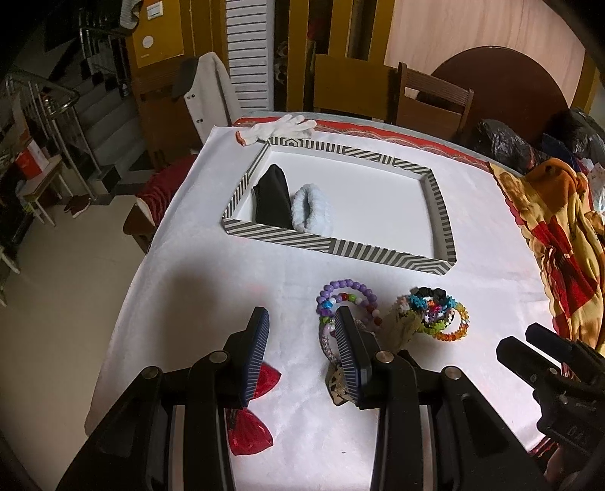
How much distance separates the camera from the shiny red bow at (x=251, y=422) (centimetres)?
18.3 centimetres.

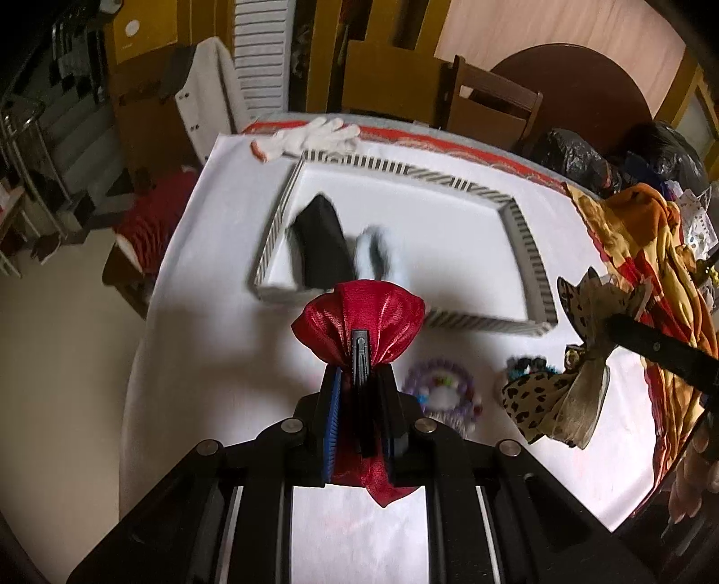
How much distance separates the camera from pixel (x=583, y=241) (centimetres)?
43.4 centimetres.

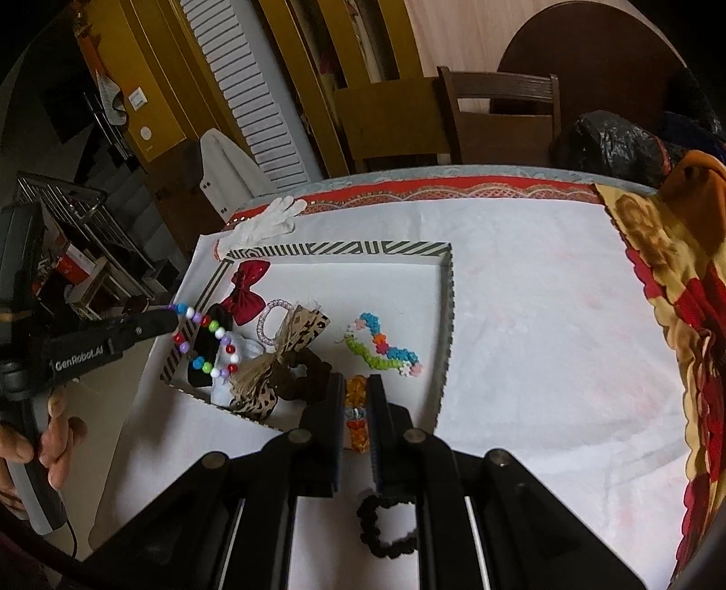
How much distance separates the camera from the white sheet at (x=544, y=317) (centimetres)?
24.4 centimetres.

